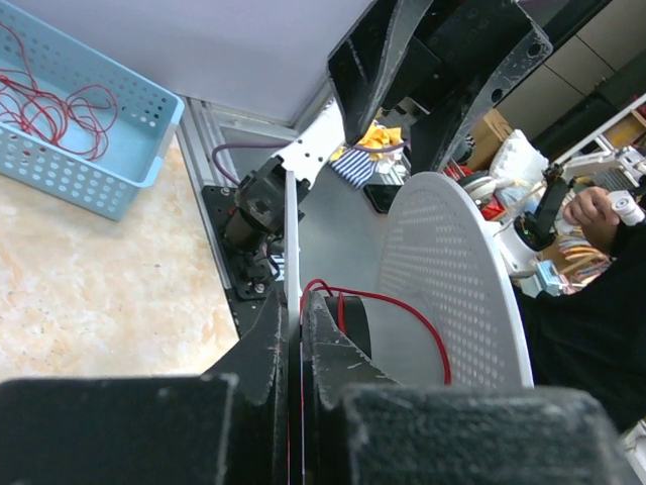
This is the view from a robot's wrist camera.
Find the depth of the spot at pixel (439, 223). Answer in a sentence.
Answer:
The distance from the camera to the spot at pixel (439, 223) comes out to 176 millimeters.
Need depth of the spot at pixel (447, 258) from the camera. Answer in a sentence.
Answer:
In this image, the depth of the spot at pixel (447, 258) is roughly 169 millimeters.
Say the depth of the spot at pixel (444, 281). Answer in a sentence.
Answer:
The distance from the camera to the spot at pixel (444, 281) is 171 millimeters.
Compute the norm of the vector from the spot at pixel (602, 393) to the spot at pixel (439, 223). Answer in a sentence.
Answer:
The Euclidean distance from the spot at pixel (602, 393) to the spot at pixel (439, 223) measures 971 millimeters.
